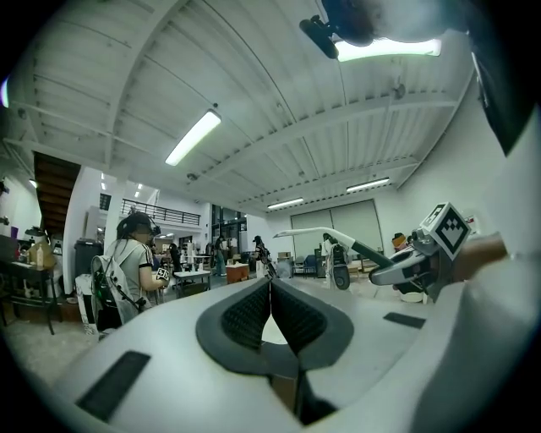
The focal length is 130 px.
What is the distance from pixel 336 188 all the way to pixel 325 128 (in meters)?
2.663

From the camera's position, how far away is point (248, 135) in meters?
1.761

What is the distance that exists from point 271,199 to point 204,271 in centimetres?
290.2

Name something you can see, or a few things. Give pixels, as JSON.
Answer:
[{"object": "squeegee", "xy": [359, 245]}]

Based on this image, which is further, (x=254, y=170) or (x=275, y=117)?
(x=254, y=170)

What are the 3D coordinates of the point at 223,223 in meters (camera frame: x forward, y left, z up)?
(5.553, 2.076, -0.334)

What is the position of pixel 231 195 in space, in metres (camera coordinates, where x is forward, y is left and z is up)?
(3.948, 1.228, 0.655)

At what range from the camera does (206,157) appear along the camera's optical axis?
2.114 m

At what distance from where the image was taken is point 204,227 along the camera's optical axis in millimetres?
5494

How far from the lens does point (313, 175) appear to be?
3076 mm

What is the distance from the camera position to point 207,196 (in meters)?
3.379

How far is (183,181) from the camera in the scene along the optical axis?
2.747 metres

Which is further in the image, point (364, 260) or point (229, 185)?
point (364, 260)

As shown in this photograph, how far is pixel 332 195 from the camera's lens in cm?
459.4

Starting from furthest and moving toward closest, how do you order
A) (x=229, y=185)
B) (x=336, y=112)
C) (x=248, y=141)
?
(x=229, y=185)
(x=248, y=141)
(x=336, y=112)

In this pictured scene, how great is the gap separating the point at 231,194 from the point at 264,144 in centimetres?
238.1

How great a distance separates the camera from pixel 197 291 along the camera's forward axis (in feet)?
6.599

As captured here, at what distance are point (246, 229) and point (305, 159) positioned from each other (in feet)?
13.877
